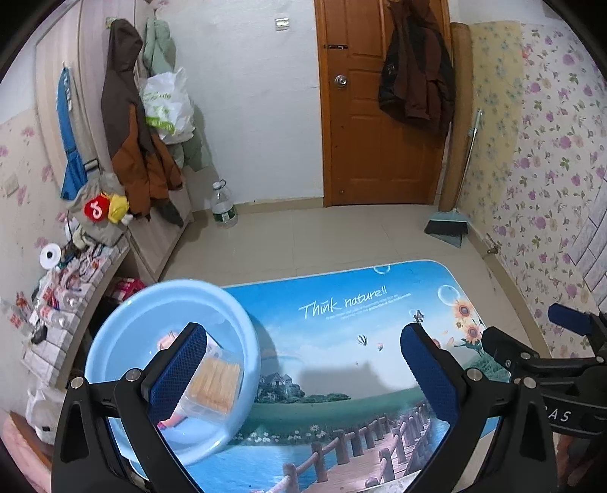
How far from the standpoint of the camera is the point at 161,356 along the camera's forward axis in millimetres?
75

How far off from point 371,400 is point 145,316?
0.325 metres

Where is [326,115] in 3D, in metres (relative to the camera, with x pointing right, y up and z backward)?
(0.138, 0.816, -1.166)

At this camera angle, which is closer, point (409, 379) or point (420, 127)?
point (409, 379)

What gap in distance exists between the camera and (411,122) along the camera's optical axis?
112.0 cm

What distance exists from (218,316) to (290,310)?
0.385 ft

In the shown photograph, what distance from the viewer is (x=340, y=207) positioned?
5.175ft

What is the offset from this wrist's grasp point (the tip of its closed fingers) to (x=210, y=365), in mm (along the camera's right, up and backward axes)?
(-110, -95, -112)

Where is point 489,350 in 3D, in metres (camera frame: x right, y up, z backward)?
(0.116, -0.058, -0.101)

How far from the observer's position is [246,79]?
99.5 cm

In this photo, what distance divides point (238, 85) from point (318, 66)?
46.2 cm

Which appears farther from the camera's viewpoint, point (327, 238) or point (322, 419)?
point (327, 238)

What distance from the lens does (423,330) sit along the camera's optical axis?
9.2cm

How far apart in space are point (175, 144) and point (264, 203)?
2.513 feet

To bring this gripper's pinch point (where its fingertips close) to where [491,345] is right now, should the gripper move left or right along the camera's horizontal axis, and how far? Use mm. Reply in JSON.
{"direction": "right", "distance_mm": 117}

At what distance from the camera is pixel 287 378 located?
26.9 cm

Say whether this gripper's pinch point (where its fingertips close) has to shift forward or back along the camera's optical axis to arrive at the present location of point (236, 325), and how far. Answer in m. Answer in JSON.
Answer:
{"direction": "forward", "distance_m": 0.117}

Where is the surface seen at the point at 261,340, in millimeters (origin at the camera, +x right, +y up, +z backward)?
(-59, -119, -315)

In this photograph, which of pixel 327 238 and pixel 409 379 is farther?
pixel 327 238

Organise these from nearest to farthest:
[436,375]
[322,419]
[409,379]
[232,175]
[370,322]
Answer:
[436,375] < [322,419] < [409,379] < [370,322] < [232,175]

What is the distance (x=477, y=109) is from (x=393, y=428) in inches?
61.61

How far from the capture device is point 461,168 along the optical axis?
3.723ft

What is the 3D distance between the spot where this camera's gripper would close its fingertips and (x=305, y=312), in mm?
224

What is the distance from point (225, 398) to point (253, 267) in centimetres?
100.4

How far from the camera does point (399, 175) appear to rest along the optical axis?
4.664 feet

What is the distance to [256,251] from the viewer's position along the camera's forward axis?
50.72 inches

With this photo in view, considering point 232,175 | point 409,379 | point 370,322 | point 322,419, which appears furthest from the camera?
point 232,175
